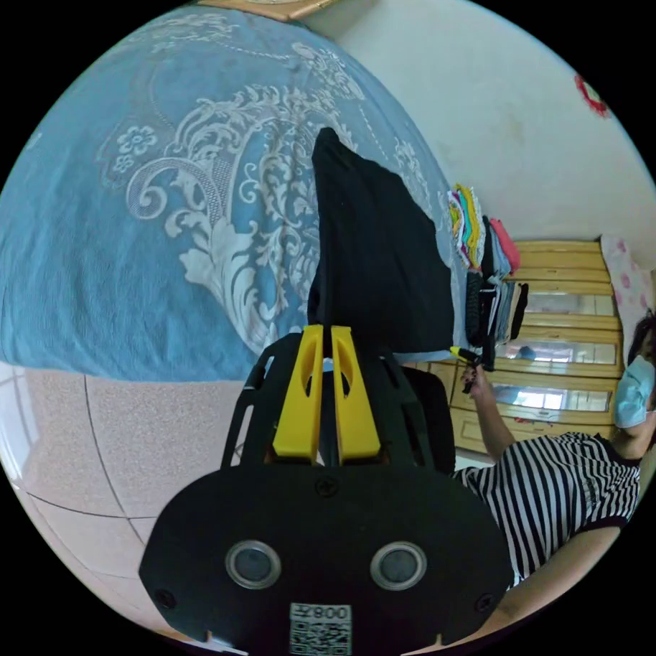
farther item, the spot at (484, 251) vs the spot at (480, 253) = spot at (484, 251)
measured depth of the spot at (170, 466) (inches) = 17.7
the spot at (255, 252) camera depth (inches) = 6.4
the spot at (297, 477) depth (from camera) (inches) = 1.9
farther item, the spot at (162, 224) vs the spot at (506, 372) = spot at (506, 372)
